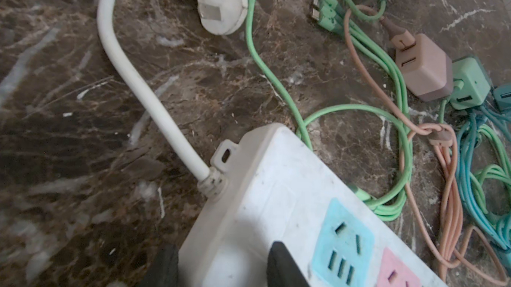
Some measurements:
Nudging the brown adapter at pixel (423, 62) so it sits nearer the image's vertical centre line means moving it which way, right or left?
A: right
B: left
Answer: B: left
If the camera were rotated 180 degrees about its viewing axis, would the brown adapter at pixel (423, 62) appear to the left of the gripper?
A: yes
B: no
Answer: A: yes
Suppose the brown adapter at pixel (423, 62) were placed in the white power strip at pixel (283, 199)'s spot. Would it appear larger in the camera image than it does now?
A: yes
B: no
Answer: A: yes
